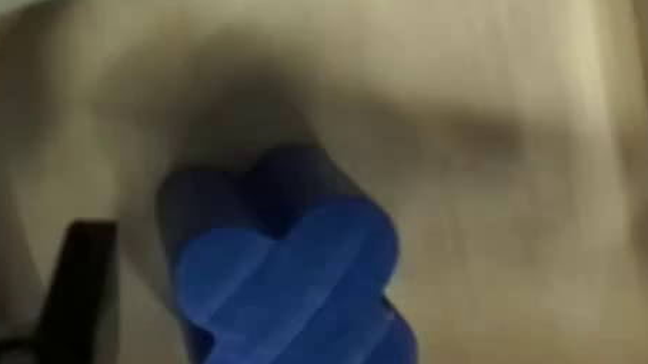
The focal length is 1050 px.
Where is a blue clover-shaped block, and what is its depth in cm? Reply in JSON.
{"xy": [280, 239], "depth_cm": 16.0}
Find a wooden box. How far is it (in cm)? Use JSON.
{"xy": [547, 10], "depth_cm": 19.8}
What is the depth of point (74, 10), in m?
0.188
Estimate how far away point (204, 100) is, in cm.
19.4
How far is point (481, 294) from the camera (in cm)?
21.1
